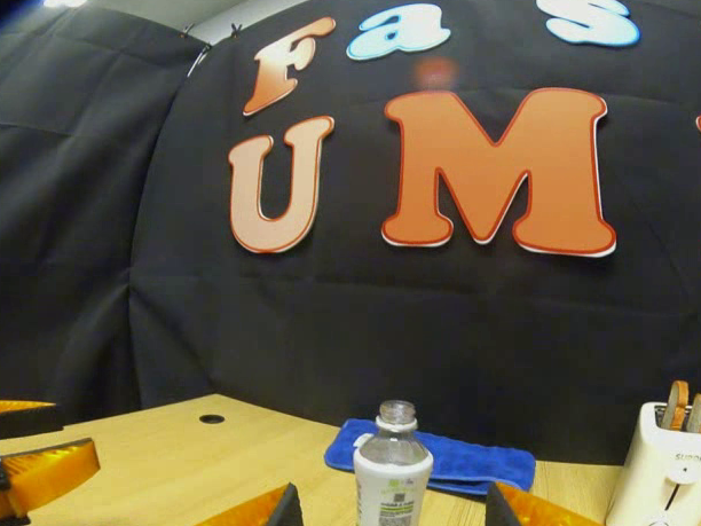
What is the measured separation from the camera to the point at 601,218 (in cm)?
42.5

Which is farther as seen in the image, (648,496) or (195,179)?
(195,179)

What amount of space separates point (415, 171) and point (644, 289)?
40.7cm

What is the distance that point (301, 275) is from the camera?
0.678m

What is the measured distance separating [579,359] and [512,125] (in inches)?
16.54

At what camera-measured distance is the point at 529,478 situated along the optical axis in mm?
378

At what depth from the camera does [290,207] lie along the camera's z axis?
28.13 inches

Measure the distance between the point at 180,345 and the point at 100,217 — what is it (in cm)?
48.2

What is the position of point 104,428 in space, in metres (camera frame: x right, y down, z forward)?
(-0.514, 0.336, 0.548)

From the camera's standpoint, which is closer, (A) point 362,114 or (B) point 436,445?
(B) point 436,445

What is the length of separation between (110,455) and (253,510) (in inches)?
22.36

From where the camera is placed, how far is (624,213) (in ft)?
1.332

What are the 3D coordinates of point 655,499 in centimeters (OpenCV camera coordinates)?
(30.5, 24.9, 19.3)

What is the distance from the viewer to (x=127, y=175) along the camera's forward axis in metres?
0.935

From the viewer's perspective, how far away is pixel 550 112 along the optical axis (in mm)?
479

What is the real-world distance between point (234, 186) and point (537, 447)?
0.848m

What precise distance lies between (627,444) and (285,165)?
2.800 feet

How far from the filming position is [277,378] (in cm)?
69.2

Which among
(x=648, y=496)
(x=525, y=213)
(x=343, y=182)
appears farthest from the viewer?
(x=343, y=182)

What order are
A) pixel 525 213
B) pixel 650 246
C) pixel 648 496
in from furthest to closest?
pixel 525 213, pixel 650 246, pixel 648 496

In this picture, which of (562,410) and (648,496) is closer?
(648,496)

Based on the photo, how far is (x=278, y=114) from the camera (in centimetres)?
78.6

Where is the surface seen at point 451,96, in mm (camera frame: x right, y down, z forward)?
(165, -344, 576)
